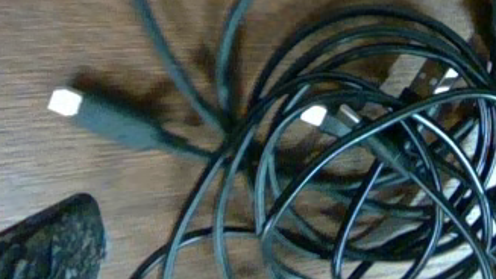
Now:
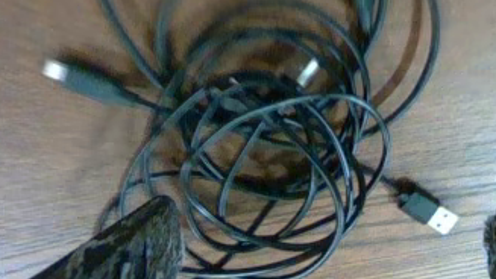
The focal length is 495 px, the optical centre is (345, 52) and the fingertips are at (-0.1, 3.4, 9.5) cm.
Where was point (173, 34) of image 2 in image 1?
[239, 52]
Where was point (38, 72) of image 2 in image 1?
[41, 101]
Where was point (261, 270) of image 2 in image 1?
out of view
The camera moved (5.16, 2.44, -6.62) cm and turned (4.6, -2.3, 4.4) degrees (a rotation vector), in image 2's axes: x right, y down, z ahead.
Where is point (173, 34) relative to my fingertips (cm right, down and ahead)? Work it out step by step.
Same point in image 1: (239, 52)
Lens distortion: small
Without the rotation = (239, 52) rotated by (-4.6, 2.3, -4.4) degrees = (261, 99)
Shift in x = 261 - 173 = 88 px
Pixels from centre = 261 - 345 = -84 px
Depth = (focal length × move right - pixels from centre × move ahead) / shift = (495 × 5.16 - (-84) × (-6.62)) / 88 = (2554.2 - 556.08) / 88 = 1998.12 / 88 = 22.7 cm
Right of the camera = (x - centre x) × depth / focal length = (173 - 345) × 22.7 / 495 = -7.9 cm
Down from the camera = (y - centre y) × depth / focal length = (34 - 52) × 22.7 / 495 = -0.8 cm
From the fingertips = (right, down, depth) - fingertips = (-7.9, -0.8, 22.7) - (-0.1, 3.4, 9.5) = (-7.8, -4.2, 13.2) cm
Between the fingers? no
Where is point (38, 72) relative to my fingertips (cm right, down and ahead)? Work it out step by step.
Same point in image 1: (41, 101)
Lens distortion: small
Without the rotation = (41, 101) rotated by (-4.6, 2.3, -4.4) degrees = (70, 162)
Shift in y = 162 - 72 = 90 px
Pixels from centre = 162 - 52 = 110 px
Depth = (focal length × move down - pixels from centre × move ahead) / shift = (495 × 2.44 - 110 × (-6.62)) / 90 = (1207.8 - (-728.2)) / 90 = 1936 / 90 = 21.5 cm
Right of the camera ≈ -13.5 cm
Down from the camera ≈ 0.9 cm
From the fingertips = (right, down, depth) - fingertips = (-13.5, 0.9, 21.5) - (-0.1, 3.4, 9.5) = (-13.4, -2.5, 12.0) cm
Between the fingers? no
